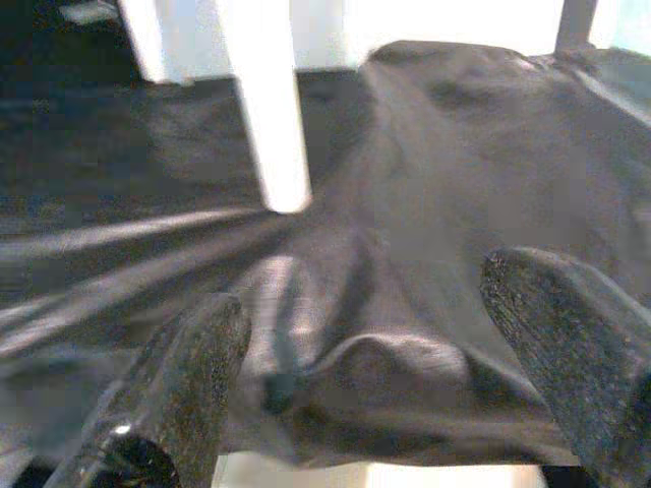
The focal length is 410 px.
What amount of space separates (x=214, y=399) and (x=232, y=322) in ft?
0.058

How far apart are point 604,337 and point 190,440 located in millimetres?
68

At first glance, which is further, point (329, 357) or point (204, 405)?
point (329, 357)

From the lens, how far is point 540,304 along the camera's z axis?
3.12 inches

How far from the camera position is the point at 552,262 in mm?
78

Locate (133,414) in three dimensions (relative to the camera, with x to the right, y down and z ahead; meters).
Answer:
(-0.028, 0.026, 0.060)

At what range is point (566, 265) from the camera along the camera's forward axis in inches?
3.01

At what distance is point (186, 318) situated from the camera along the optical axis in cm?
7.9

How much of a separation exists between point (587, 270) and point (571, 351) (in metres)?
0.015

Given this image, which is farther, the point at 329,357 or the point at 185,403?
the point at 329,357

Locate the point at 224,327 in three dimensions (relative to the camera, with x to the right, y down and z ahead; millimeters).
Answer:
(-21, 18, 85)

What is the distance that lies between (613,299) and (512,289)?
23 millimetres

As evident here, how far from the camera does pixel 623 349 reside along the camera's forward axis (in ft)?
0.202

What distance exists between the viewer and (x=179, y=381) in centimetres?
6.7

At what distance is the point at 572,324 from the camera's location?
0.230 feet

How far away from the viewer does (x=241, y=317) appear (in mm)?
100

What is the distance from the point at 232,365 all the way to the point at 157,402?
1.10 inches

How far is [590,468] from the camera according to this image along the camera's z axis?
0.068 meters

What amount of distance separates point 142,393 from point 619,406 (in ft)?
0.237

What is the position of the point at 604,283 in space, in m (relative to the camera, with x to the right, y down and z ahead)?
(0.049, 0.008, 0.072)

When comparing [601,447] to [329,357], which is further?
[329,357]
